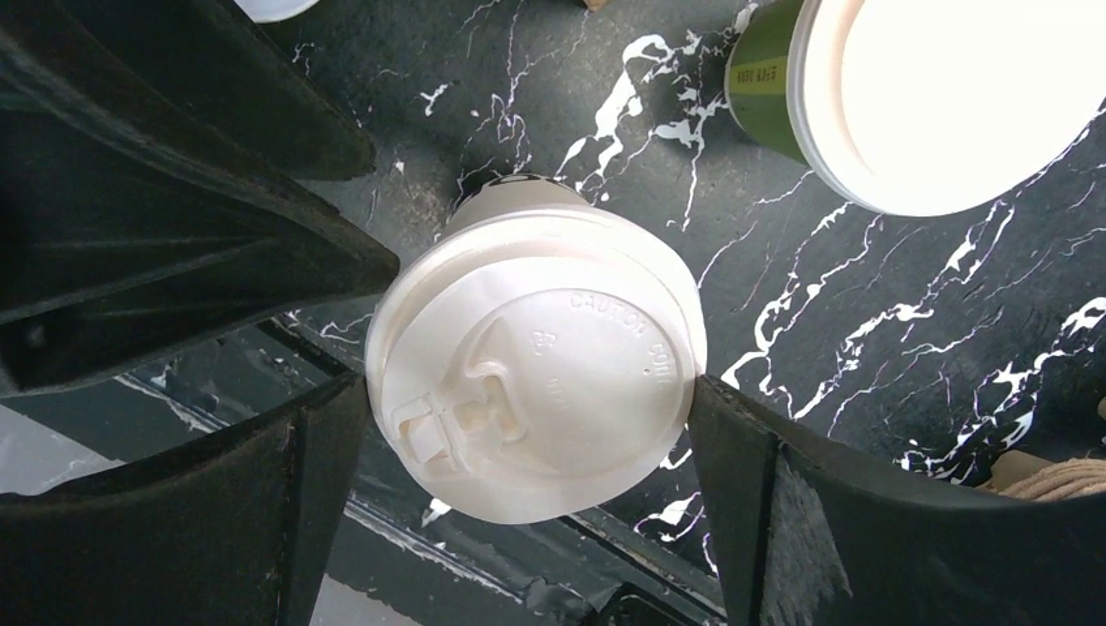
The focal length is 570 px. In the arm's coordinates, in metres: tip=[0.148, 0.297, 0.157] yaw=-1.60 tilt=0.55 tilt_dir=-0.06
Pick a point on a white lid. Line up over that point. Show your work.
White lid: at (535, 351)
Where the gripper would land: (524, 385)
Error right in the picture ≈ 0.004 m
Error up in the picture ≈ 0.014 m
Picture right, in the arm's axes = (cos(yaw), sin(yaw)) = (cos(-1.60), sin(-1.60)) = (-0.029, -1.000)
Picture up, in the arm's axes = (-sin(yaw), cos(yaw)) = (1.000, -0.029)
Move = error right · picture right + error up · picture up = 0.004 · (-0.029, -1.000) + 0.014 · (1.000, -0.029) = (0.014, -0.004) m
New position = tip + move = (0.148, 0.297) + (0.014, -0.004) = (0.162, 0.293) m
Length of the move = √(0.014² + (-0.004)²) = 0.015 m
Lined up before moving (within 0.02 m)? 0.015 < 0.02, so yes
